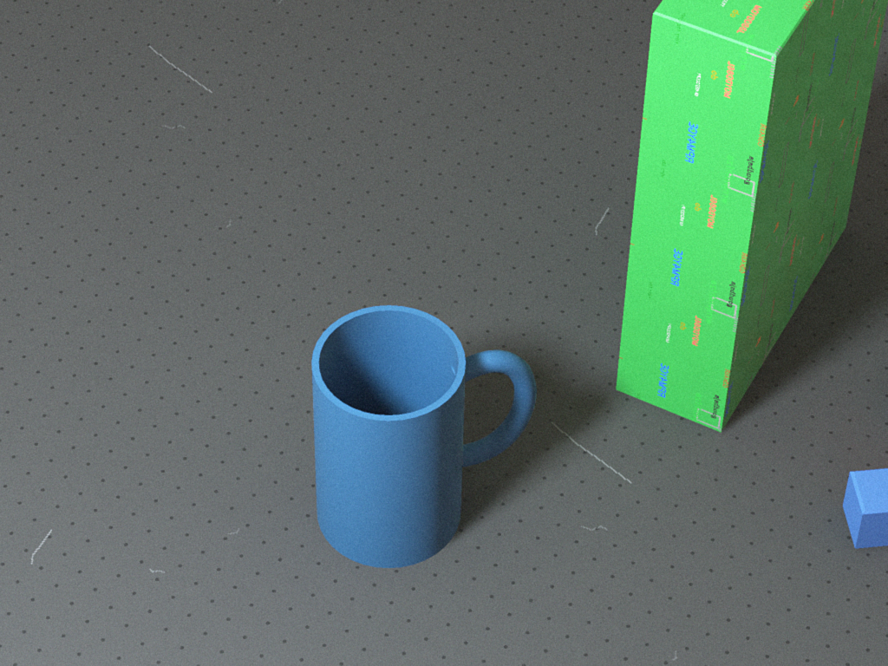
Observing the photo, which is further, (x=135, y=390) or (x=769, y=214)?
(x=135, y=390)

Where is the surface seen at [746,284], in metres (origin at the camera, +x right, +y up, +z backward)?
(0.133, 0.022, -1.142)

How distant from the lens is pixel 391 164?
132.9 centimetres

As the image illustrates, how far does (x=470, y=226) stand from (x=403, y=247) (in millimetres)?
37

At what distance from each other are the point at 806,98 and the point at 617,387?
0.184 m

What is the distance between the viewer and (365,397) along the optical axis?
116.2 centimetres

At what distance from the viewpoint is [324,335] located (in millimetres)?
1112

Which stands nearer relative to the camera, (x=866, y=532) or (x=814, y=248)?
(x=866, y=532)

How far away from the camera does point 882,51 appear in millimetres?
1392

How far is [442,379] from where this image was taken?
113.8 cm

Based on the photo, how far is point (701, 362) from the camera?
1184mm

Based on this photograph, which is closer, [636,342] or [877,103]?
[636,342]

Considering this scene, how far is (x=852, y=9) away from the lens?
1.130 metres

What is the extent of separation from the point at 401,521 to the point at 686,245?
17.3 centimetres

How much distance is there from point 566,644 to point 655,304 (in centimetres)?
16.0

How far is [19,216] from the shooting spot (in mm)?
1300

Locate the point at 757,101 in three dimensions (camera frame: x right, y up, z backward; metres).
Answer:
(0.128, 0.094, -1.058)
